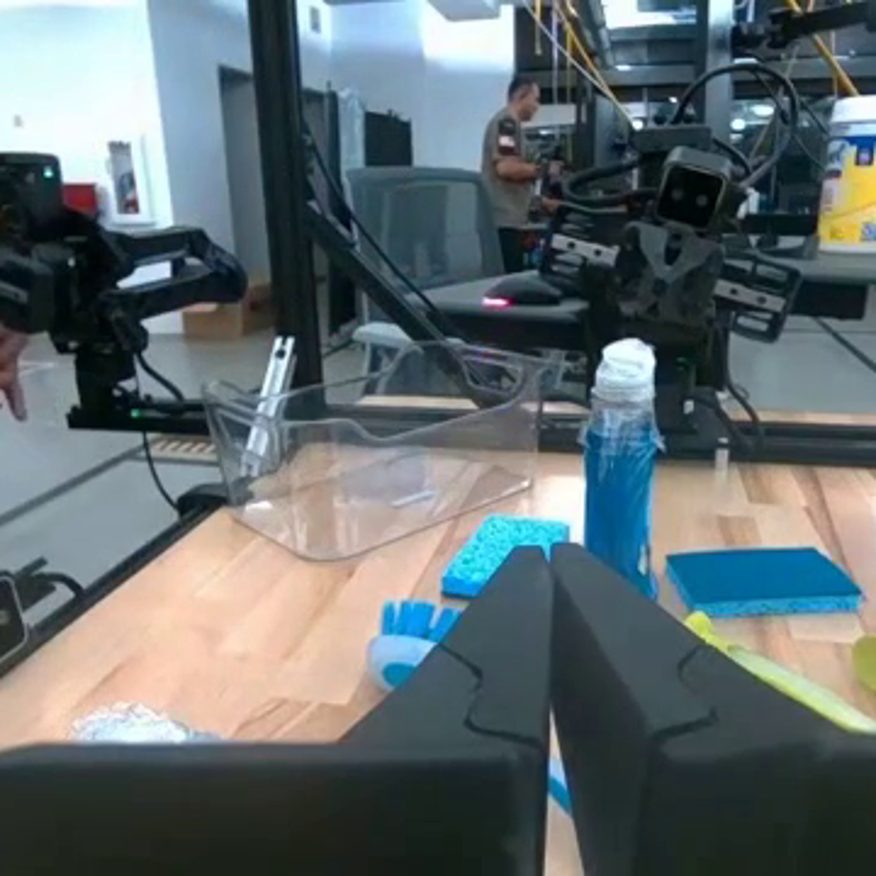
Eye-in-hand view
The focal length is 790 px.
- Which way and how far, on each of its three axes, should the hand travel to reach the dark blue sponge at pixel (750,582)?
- 16.2 centimetres to the right, then 20.0 centimetres down, then 33.6 centimetres forward
